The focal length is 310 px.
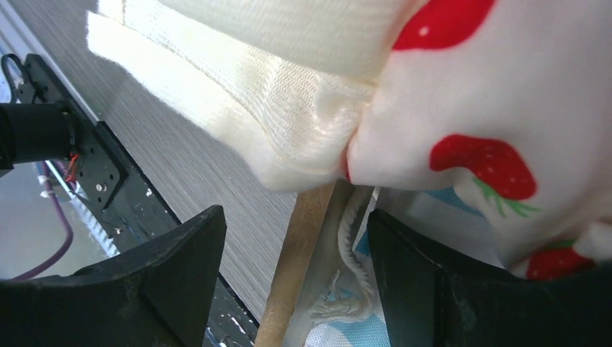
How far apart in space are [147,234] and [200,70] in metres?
0.319

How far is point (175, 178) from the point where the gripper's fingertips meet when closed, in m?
0.202

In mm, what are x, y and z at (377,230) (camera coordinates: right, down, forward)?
(31, 22, 128)

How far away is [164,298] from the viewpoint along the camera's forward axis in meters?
0.085

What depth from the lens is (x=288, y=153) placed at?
73mm

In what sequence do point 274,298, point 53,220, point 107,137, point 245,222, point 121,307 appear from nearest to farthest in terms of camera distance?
point 121,307
point 274,298
point 245,222
point 107,137
point 53,220

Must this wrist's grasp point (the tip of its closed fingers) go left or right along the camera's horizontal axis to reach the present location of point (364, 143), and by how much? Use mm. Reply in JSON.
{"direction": "right", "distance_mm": 17}

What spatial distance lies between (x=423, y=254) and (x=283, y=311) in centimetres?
6.2

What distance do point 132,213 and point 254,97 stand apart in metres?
0.334

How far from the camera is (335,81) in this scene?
0.066 m

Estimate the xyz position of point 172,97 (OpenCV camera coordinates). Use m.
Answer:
(-0.033, -0.020, 0.079)

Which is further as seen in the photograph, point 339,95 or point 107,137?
point 107,137

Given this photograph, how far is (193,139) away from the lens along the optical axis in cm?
29.0

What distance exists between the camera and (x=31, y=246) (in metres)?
0.468

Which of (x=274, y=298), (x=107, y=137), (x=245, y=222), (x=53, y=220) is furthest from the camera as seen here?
(x=53, y=220)

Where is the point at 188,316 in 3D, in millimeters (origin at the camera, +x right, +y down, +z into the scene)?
(-38, 46, 102)

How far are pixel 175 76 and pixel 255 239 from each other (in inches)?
8.56

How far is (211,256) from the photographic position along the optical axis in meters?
0.128

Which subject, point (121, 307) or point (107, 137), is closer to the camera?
point (121, 307)

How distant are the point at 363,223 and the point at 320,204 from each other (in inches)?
1.54

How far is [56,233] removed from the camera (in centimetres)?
42.6

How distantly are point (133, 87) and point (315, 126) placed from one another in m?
0.309

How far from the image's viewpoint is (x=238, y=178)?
0.274m

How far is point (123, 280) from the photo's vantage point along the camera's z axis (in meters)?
0.066

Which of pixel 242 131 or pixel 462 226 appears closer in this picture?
pixel 242 131

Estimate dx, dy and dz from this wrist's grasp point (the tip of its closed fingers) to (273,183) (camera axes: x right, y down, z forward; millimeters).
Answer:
(-4, -16, -70)

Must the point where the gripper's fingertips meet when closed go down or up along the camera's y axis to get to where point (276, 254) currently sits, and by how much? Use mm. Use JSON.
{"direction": "down", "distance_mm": 49}
